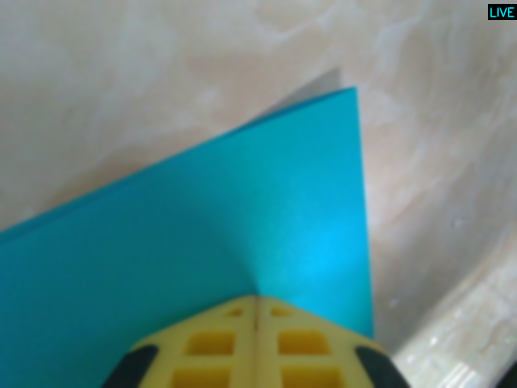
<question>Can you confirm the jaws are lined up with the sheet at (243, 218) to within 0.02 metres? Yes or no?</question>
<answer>no</answer>
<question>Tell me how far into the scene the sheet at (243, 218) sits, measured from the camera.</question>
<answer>From where the picture was taken, the sheet at (243, 218) is about 0.081 metres away.</answer>
